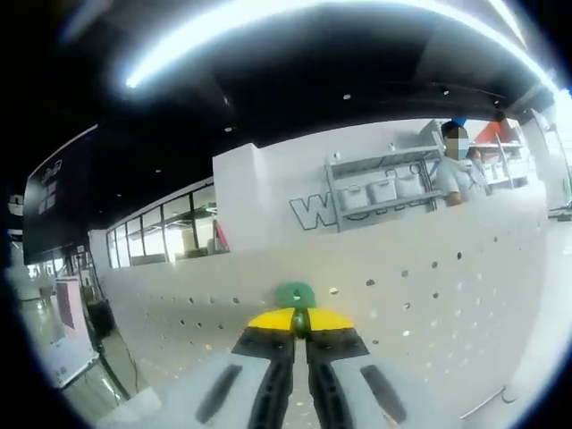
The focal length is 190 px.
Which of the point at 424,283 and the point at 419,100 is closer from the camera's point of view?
the point at 424,283

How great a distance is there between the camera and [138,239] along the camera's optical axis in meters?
3.893

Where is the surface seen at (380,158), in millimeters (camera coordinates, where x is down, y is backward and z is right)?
(-729, -2039, 979)

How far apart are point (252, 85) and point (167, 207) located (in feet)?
11.669

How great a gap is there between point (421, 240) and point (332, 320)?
0.080 metres

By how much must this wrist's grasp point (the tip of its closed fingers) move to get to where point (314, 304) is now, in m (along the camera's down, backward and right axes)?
(0.001, 0.010, -0.001)

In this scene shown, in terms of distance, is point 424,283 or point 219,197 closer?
point 424,283

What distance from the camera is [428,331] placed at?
105 mm

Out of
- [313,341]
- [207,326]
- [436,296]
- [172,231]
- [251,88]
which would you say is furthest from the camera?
[172,231]

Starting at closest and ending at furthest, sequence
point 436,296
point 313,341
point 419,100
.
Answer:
point 313,341
point 436,296
point 419,100

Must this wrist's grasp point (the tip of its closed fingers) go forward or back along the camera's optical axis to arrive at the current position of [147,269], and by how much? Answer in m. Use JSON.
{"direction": "forward", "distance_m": 0.025}

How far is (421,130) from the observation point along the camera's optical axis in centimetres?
233.2

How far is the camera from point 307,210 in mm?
2638

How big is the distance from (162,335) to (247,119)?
256.7cm

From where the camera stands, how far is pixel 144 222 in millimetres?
3894

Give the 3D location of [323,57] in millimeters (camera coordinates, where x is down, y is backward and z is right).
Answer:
(-1667, -1405, 252)

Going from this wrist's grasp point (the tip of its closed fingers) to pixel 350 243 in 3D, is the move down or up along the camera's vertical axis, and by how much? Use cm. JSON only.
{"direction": "up", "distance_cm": 4.0}

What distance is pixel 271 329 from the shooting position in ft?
0.276

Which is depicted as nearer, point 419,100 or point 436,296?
point 436,296

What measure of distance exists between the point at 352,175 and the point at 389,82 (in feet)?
4.695

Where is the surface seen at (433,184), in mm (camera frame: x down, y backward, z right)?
(-516, -2255, 1988)

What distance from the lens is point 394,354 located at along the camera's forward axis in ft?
0.356

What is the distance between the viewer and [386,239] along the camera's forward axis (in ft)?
0.380

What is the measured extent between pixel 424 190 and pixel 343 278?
9.516 feet

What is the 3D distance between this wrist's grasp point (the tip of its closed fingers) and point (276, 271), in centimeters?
3.3

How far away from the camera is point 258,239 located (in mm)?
2496

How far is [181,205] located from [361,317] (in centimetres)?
444.4
